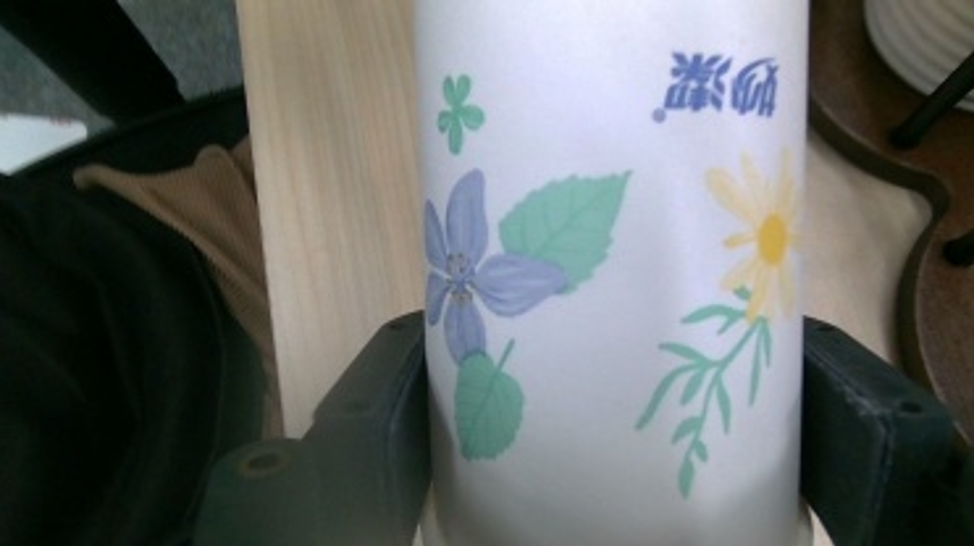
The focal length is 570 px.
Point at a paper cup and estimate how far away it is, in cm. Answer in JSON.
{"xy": [613, 108], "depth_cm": 5.3}
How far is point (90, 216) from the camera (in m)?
0.268
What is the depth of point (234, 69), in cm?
101.1
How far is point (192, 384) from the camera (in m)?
0.233
